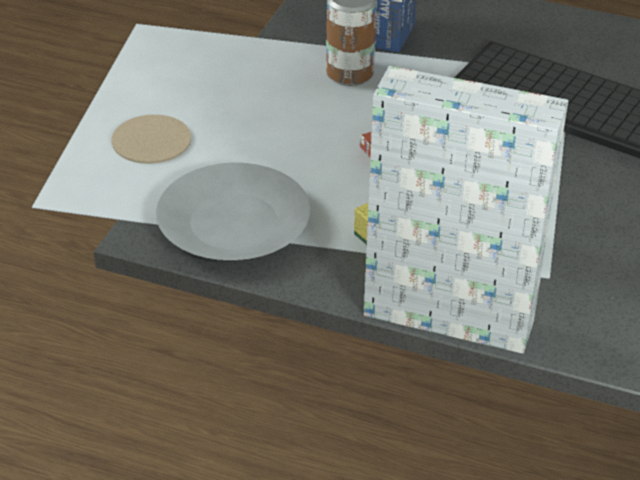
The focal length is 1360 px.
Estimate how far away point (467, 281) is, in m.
1.43
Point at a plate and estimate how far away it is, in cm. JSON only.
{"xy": [233, 211], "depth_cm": 164.1}
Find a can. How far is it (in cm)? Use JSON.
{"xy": [350, 41], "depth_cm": 180.5}
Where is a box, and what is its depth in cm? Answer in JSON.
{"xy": [459, 205], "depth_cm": 137.0}
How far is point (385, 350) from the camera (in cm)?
269.9
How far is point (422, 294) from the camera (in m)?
1.46
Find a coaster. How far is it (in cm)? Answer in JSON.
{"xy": [151, 139], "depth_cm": 175.0}
